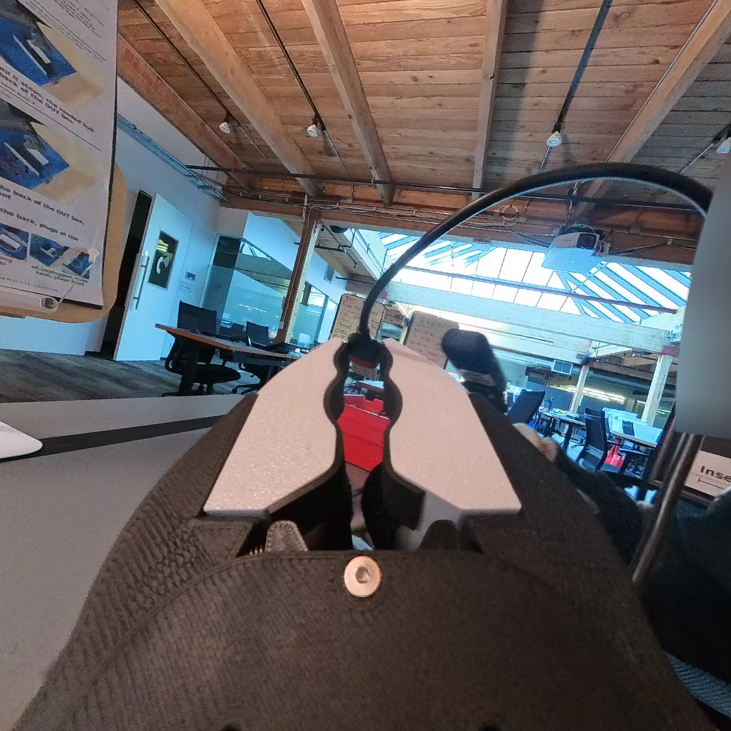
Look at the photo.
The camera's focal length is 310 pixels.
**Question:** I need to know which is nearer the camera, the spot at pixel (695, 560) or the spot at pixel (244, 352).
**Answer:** The spot at pixel (695, 560) is in front.

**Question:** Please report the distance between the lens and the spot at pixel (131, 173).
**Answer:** It's 403.8 cm away.

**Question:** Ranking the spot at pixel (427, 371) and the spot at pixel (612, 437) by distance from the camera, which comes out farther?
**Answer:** The spot at pixel (612, 437), I'd say.

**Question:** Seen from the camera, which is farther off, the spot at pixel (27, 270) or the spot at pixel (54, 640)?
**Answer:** The spot at pixel (27, 270) is farther.

